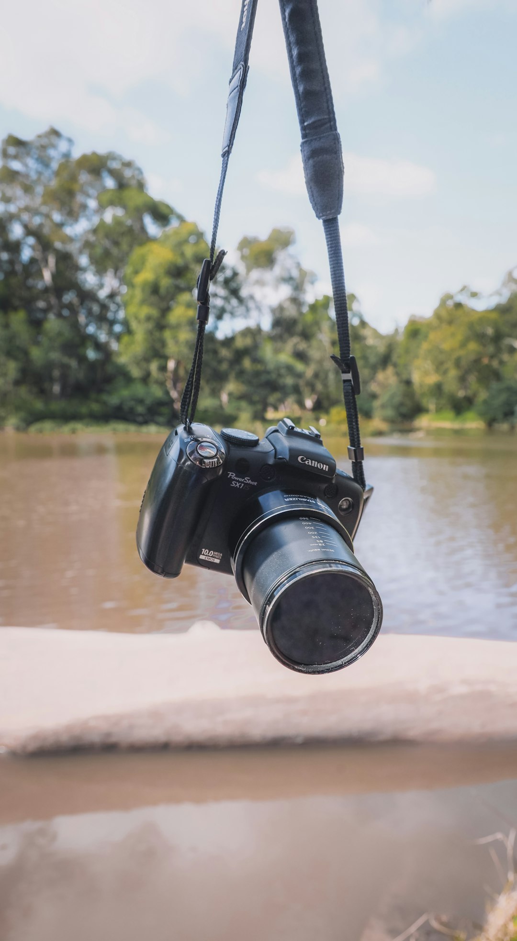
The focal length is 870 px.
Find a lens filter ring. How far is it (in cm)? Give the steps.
Pixel: (299, 616)
Endpoints: (265, 641), (377, 595)
Size in the image = sqrt((377 - 265)^2 + (641 - 595)^2) = 121 px
Real size ≈ 6.1 cm
Distance from the camera = focal length * real size / size in the image = 870 * 6.1 / 121 = 43.9 cm
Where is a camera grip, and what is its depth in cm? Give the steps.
Pixel: (171, 512)
Endpoints: (157, 574), (180, 449)
Size in the image = sqrt((180 - 157)^2 + (574 - 449)^2) = 127 px
Real size ≈ 7.6 cm
Distance from the camera = focal length * real size / size in the image = 870 * 7.6 / 127 = 52.1 cm
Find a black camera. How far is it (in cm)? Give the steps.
Pixel: (266, 535)
Endpoints: (171, 433), (370, 644)
Size in the image = sqrt((370 - 171)^2 + (644 - 433)^2) = 290 px
Real size ≈ 17.0 cm
Distance from the camera = focal length * real size / size in the image = 870 * 17.0 / 290 = 51.0 cm
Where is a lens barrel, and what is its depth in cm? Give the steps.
Pixel: (309, 590)
Endpoints: (281, 494), (343, 665)
Size in the image = sqrt((343 - 281)^2 + (665 - 494)^2) = 182 px
Real size ≈ 9.1 cm
Distance from the camera = focal length * real size / size in the image = 870 * 9.1 / 182 = 43.5 cm
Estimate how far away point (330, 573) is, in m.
0.426
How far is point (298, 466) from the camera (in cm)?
53.3
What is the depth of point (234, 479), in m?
0.526
